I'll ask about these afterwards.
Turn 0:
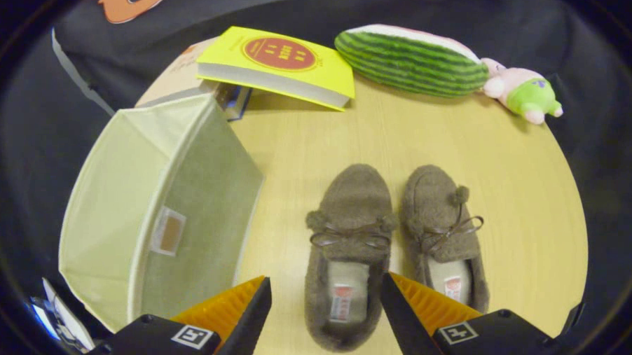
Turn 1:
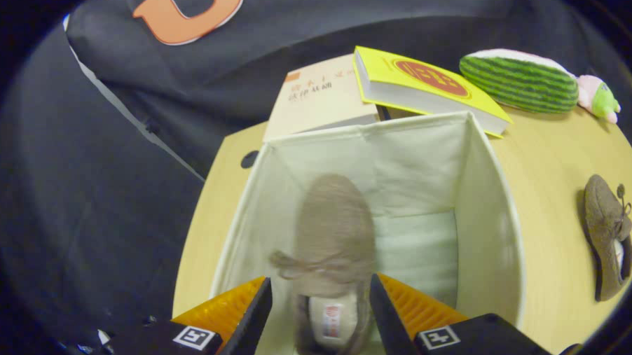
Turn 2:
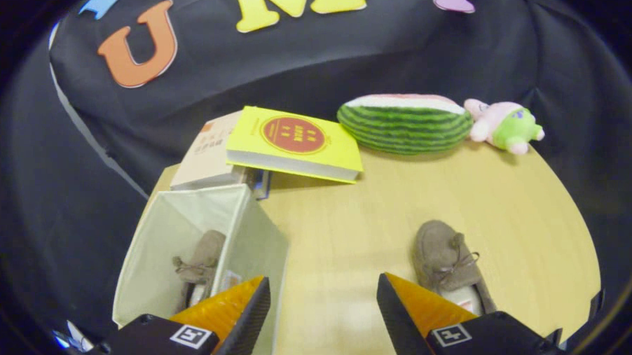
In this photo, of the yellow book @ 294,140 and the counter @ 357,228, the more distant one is the yellow book.
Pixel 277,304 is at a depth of 12 inches.
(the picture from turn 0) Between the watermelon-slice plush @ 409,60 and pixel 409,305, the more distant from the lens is the watermelon-slice plush @ 409,60.
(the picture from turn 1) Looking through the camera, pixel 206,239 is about 16 inches away.
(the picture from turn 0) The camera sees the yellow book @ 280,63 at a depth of 13 inches.
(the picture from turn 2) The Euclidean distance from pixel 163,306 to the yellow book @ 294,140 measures 18 inches.
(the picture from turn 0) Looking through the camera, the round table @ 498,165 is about 11 inches away.
